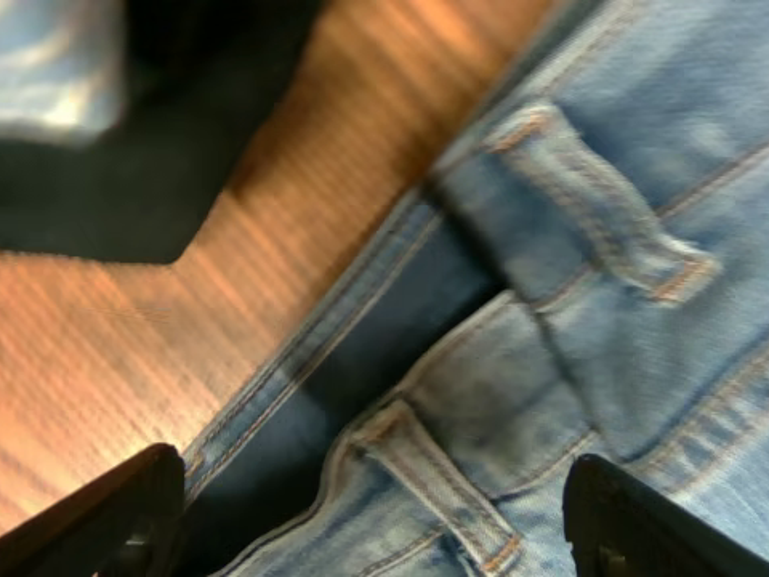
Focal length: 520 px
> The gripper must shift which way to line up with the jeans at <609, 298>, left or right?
Right
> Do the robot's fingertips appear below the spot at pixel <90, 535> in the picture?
No
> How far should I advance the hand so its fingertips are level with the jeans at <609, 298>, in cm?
4.4 centimeters
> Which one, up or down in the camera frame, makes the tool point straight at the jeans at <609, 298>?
Up
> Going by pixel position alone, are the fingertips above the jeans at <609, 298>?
No
